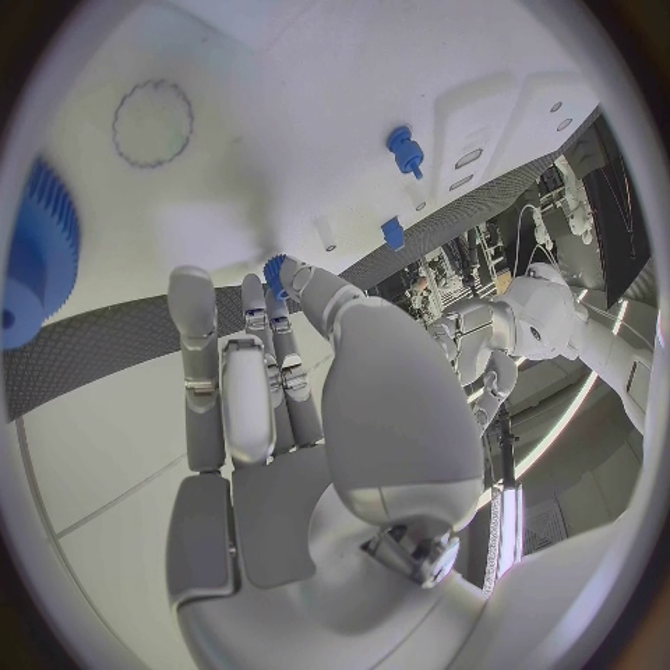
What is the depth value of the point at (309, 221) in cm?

The distance from the camera to the point at (309, 221) is 11.5 centimeters.

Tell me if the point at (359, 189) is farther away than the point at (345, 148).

Yes

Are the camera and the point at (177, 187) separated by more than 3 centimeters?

Yes

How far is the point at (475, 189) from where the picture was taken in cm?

The distance between the camera and the point at (475, 189) comes out to 16.6 centimeters.

